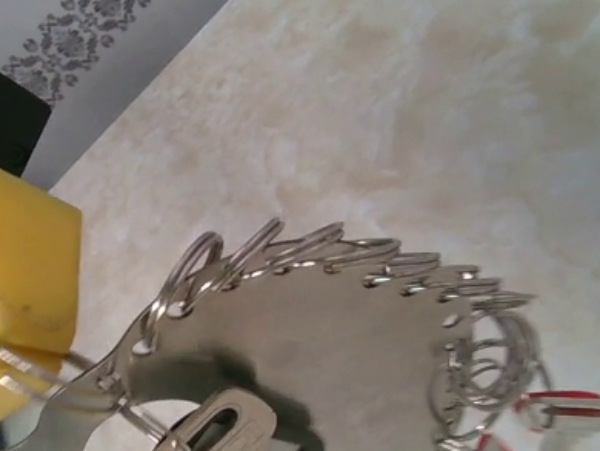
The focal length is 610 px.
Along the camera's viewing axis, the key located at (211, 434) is 11.9 cm out.
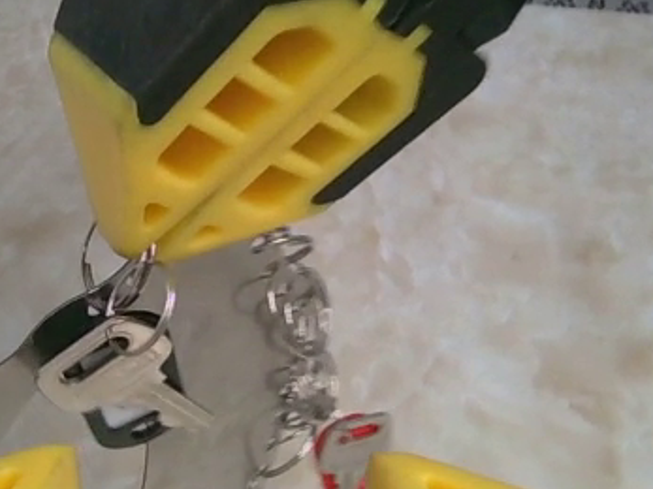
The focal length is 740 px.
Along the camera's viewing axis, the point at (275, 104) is 11.5 cm out.
